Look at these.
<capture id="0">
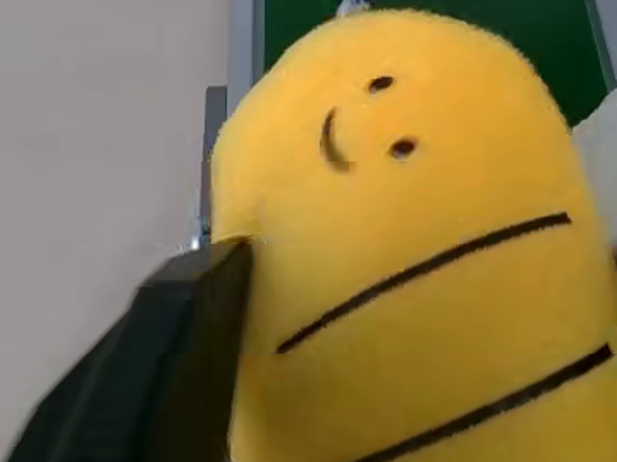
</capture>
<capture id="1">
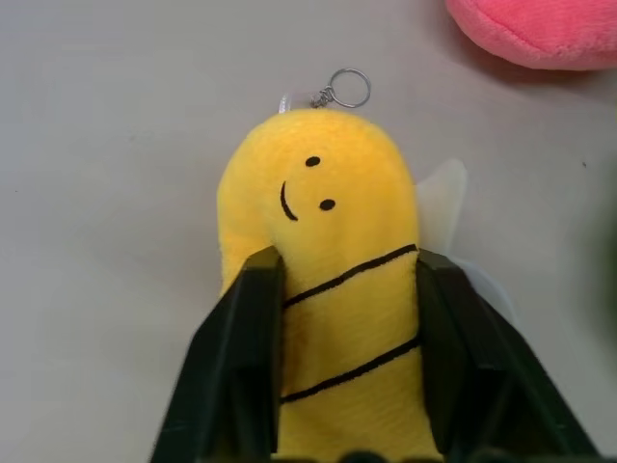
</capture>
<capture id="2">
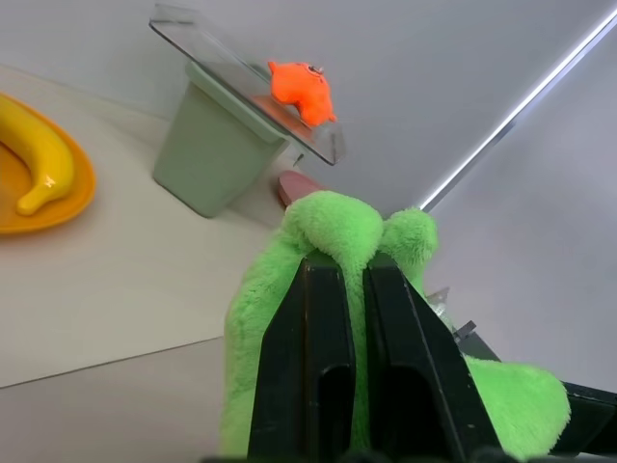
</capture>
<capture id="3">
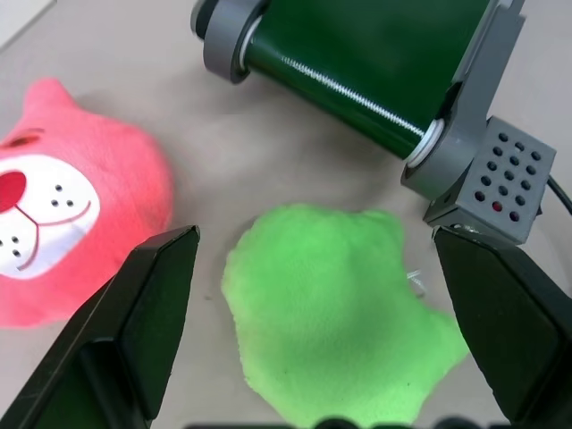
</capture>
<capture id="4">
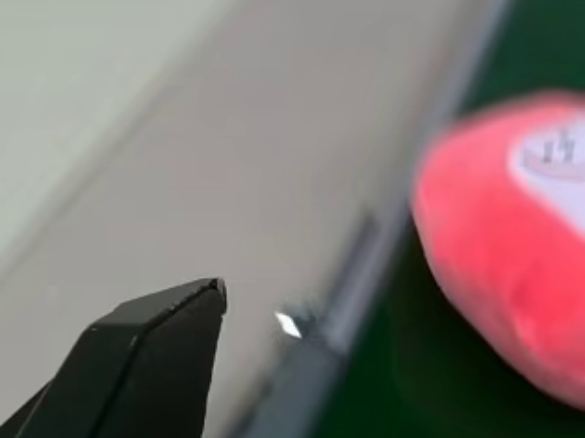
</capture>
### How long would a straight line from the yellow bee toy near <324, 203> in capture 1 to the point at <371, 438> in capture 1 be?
roughly 5.4 centimetres

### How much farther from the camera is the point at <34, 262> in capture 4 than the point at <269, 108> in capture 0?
16.9 centimetres

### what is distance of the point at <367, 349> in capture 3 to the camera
roughly 12.5 centimetres

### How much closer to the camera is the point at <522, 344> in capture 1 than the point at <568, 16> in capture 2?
85.9 centimetres

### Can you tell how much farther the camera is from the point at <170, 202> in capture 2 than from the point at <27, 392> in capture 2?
roughly 24.1 centimetres

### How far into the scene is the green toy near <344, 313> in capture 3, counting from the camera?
roughly 12.8 centimetres

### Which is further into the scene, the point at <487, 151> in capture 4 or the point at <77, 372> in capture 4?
the point at <487, 151> in capture 4

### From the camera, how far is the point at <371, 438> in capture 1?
roughly 8.2 centimetres

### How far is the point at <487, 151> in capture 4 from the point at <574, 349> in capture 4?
roughly 5.2 centimetres

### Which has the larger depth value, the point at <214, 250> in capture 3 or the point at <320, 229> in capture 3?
the point at <214, 250> in capture 3

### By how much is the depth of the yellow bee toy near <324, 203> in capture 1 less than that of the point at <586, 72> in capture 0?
5.8 centimetres

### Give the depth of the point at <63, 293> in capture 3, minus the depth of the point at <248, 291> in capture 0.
3.0 centimetres

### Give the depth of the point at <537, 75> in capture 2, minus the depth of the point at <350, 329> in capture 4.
83.3 centimetres

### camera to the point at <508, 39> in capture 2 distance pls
roughly 88.6 centimetres

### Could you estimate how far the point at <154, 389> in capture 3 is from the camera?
roughly 7.0 centimetres

